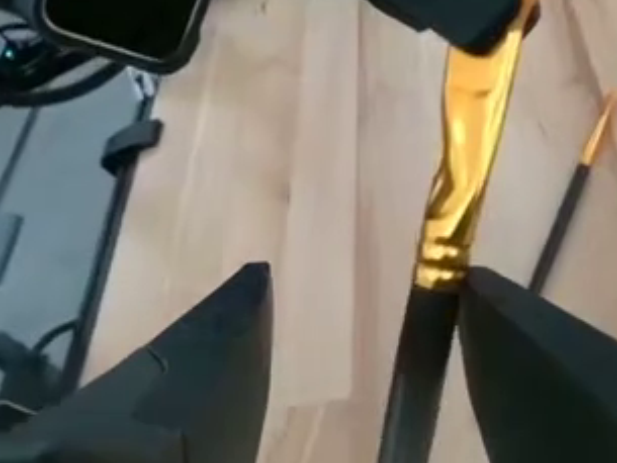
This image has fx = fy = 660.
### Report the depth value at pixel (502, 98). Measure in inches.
Close to 3.8 in.

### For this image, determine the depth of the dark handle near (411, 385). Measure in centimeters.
It's 10.4 cm away.

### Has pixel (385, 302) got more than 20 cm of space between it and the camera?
yep

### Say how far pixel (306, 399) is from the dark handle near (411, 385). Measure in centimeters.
~22.3 cm

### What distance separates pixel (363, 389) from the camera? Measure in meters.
I'd say 0.305 m.

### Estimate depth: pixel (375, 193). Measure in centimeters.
36.7 cm.

